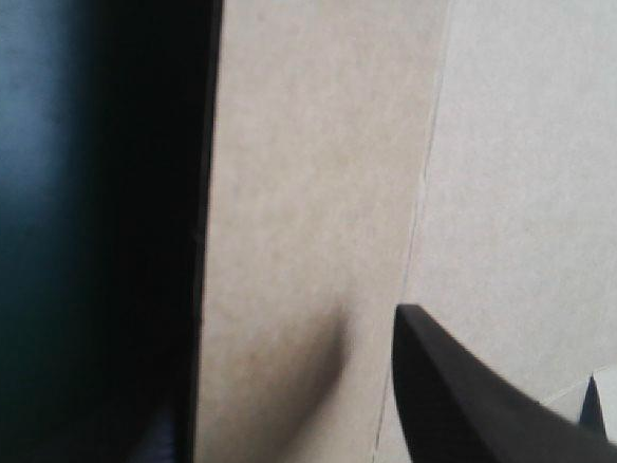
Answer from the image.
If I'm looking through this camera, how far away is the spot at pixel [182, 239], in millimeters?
Close to 108 mm.

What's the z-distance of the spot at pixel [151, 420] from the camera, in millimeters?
76 mm.

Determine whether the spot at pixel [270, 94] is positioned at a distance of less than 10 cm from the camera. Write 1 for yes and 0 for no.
1

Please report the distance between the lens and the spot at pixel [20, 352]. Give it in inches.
Its depth is about 3.7 in.

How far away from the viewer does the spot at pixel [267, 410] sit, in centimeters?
Estimated at 9.9 cm.

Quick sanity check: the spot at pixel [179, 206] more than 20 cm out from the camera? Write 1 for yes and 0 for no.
0

